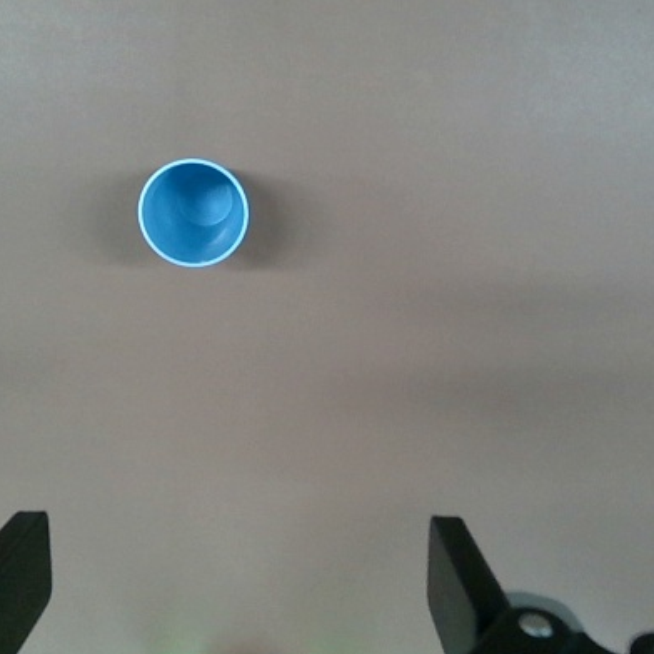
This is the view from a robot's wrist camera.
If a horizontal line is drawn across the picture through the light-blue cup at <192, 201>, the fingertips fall below it.
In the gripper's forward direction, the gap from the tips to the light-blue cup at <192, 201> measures 0.417 m.
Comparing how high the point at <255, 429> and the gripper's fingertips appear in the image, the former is higher.
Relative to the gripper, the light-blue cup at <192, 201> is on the left.
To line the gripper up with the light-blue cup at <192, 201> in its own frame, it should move 0.069 m to the left and 0.094 m up.
